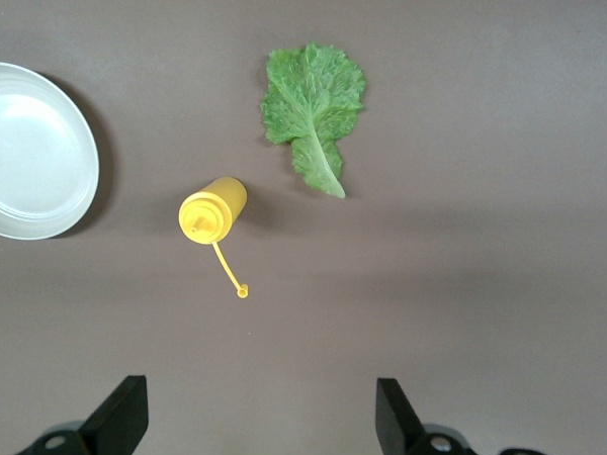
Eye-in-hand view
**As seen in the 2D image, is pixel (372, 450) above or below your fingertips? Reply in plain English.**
Pixel (372, 450) appears below the fingertips in the 2D image.

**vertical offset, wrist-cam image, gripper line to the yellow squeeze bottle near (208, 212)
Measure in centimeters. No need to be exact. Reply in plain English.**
Seen from the wrist camera, the yellow squeeze bottle near (208, 212) sits off the gripper axis vertically, at 7 centimetres up.

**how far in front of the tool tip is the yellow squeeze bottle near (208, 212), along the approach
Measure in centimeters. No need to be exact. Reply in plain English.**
To be level with the yellow squeeze bottle near (208, 212), the gripper must still advance 18 centimetres.

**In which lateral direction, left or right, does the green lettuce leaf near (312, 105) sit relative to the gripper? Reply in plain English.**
Relative to the end effector, the green lettuce leaf near (312, 105) falls on the right.

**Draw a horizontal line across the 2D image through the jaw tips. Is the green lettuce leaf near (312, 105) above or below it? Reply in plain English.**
In the 2D image, the green lettuce leaf near (312, 105) is above the jaw tips.

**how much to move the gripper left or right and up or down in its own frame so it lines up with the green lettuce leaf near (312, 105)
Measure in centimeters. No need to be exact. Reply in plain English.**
To line the gripper up with the green lettuce leaf near (312, 105) in its own frame, it should move 4 centimetres right and 18 centimetres up.

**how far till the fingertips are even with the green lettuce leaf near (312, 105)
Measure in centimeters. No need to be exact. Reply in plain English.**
In the gripper's forward direction, the gap from the tips to the green lettuce leaf near (312, 105) measures 29 centimetres.

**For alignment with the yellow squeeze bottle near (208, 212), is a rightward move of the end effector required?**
No.

